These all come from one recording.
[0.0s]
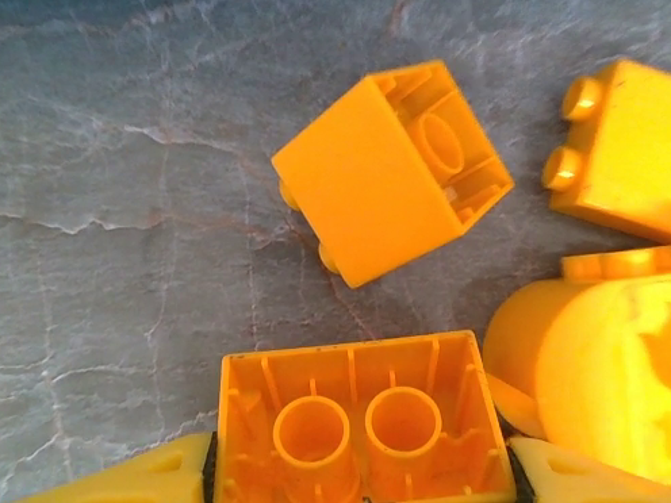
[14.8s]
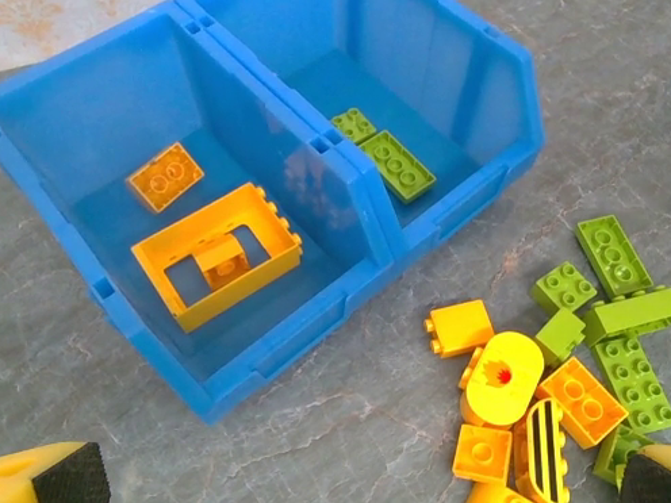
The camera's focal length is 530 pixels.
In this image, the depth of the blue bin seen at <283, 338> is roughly 318 mm.
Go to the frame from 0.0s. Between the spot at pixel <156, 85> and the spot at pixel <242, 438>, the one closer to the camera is the spot at pixel <242, 438>.
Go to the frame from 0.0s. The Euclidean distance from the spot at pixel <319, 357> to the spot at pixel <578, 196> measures 63 mm.
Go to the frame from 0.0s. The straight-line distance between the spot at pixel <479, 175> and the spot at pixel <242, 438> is 70 mm.
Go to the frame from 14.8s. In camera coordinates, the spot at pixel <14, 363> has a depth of 372 mm.
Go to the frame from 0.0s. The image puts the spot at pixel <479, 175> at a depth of 111 mm.
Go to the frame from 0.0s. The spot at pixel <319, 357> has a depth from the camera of 94 mm.
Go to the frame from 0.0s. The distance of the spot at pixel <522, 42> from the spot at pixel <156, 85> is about 83 mm.
